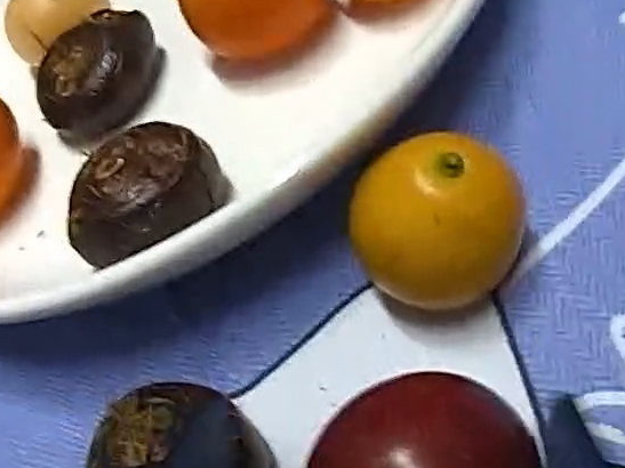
Q: If this photo were rotated 360 degrees, which side would the yellow citrus be on, left or right?
1. right
2. left
A: 1.
Q: If this photo were printed on thin paper, held up to a light and viewed from the back, on which side would the yellow citrus be: left or right?
1. left
2. right
A: 1.
